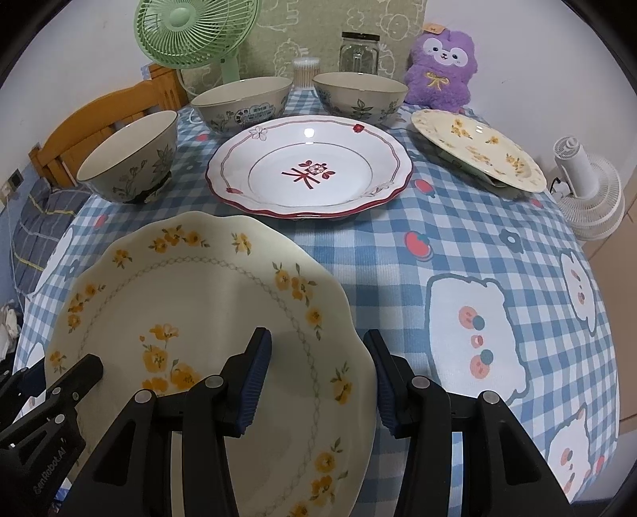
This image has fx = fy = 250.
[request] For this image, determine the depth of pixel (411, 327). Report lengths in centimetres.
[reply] about 13.9 cm
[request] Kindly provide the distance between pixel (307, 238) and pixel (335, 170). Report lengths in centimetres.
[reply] about 8.5 cm
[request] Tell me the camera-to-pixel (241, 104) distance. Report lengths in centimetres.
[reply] about 19.9 cm
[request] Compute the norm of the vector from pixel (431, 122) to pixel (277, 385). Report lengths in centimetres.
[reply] about 35.5 cm
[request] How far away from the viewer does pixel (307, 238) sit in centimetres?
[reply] about 17.7 cm
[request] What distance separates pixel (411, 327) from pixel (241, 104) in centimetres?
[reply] about 25.3 cm
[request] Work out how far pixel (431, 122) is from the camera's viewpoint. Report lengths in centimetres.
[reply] about 26.5 cm
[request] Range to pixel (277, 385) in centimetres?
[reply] about 11.2 cm
